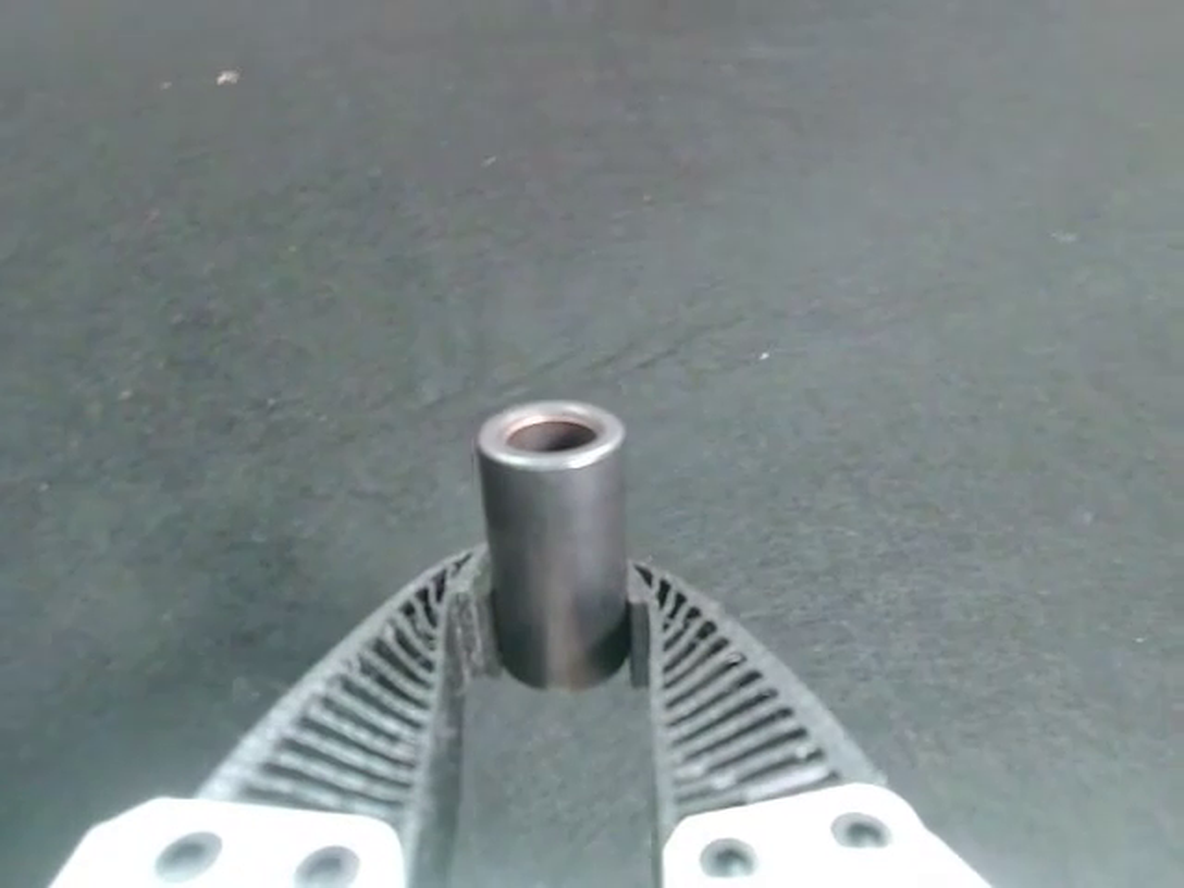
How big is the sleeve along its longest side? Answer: roughly 4.1 cm
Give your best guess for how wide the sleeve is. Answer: roughly 1.9 cm
